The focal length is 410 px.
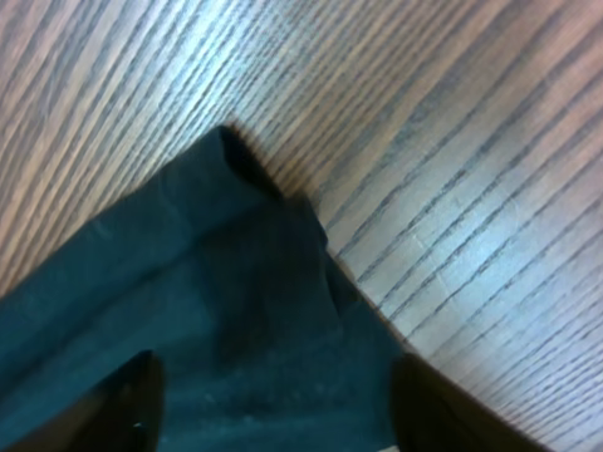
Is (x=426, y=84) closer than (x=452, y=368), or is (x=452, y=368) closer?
(x=426, y=84)

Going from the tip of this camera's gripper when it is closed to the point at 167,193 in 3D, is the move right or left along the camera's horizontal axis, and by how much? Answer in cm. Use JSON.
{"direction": "left", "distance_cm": 3.9}

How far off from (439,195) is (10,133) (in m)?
0.148

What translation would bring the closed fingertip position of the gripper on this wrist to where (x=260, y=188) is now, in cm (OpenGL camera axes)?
(-0.8, 4.7, -4.3)

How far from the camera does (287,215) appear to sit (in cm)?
14.1

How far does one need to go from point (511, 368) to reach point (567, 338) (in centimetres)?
2.3

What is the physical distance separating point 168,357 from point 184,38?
119mm

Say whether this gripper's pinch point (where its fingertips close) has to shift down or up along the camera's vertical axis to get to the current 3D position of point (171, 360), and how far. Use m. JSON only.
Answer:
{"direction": "down", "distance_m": 0.020}

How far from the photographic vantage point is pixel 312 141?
5.24 inches

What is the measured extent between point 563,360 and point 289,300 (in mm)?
108

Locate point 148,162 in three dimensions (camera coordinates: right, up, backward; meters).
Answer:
(-0.052, 0.022, -0.136)

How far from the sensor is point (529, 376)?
0.539 ft

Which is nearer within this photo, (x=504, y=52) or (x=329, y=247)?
(x=504, y=52)

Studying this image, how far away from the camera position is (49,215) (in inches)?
5.66

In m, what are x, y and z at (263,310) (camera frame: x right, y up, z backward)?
(-0.015, -0.032, -0.152)

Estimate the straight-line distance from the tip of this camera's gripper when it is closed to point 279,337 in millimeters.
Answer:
61

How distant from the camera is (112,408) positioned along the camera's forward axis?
0.067m

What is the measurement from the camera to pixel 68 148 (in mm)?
135

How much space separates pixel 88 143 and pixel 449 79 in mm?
119

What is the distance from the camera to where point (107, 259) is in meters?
0.145

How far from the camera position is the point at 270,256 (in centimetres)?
14.5

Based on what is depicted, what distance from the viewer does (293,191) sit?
13.9 cm

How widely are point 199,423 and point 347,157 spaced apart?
12.8 centimetres

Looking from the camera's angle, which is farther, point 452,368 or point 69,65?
point 452,368

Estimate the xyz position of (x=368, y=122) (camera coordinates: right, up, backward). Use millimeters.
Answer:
(21, 33, -131)
